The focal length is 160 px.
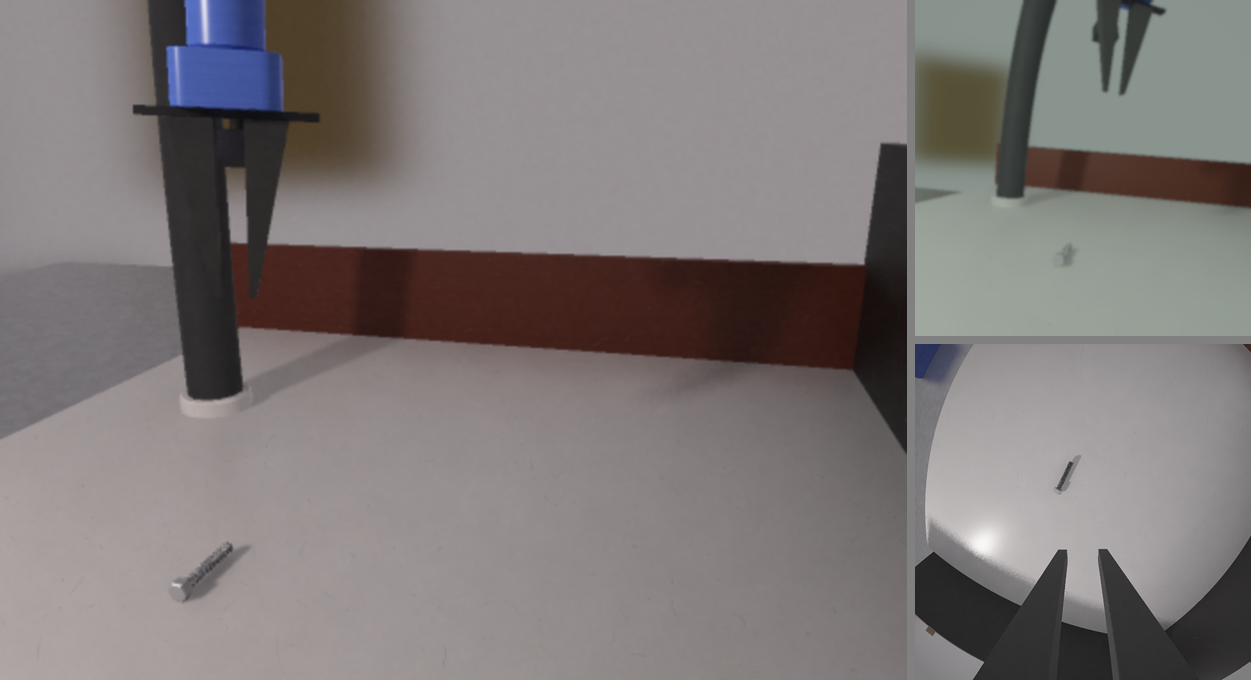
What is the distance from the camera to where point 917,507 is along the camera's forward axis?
1.18 meters

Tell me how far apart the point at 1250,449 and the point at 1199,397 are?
0.701 feet

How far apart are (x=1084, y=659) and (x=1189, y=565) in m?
0.48

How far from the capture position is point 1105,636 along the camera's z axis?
0.55m

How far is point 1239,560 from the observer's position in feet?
1.15

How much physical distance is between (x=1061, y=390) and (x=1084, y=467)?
0.17 m

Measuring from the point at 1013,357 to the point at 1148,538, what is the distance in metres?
0.52

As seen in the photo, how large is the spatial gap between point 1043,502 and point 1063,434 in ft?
0.47

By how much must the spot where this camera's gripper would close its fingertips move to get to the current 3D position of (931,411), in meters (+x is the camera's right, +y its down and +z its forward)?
(-1.389, -0.948, 0.739)

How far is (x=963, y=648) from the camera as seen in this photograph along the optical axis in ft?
0.88

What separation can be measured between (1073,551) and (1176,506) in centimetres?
25.6

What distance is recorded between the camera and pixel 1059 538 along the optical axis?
1.195ft

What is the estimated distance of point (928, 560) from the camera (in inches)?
16.91

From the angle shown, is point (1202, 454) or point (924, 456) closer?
point (1202, 454)

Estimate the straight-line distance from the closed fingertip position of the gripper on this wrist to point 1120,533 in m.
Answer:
0.26

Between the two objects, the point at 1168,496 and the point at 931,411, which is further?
the point at 931,411

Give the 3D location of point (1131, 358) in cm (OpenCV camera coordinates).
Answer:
(10.0, -31.5, 22.2)

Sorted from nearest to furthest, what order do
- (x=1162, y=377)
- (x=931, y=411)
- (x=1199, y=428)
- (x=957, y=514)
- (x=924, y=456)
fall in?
(x=1162, y=377) < (x=1199, y=428) < (x=957, y=514) < (x=931, y=411) < (x=924, y=456)

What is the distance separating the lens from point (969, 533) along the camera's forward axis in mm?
378

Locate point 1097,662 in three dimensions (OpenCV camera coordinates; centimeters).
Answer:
(5.1, 54.7, 42.1)

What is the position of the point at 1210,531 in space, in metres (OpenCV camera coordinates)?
(0.338, 0.053, 0.341)

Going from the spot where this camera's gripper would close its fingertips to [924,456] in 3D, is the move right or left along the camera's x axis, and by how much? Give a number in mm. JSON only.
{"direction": "left", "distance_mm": 1509}

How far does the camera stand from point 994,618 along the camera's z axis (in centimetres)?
42.1

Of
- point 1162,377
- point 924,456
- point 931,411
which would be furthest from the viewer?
point 924,456

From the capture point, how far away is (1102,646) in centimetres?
49.5

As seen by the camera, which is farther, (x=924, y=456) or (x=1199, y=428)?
(x=924, y=456)
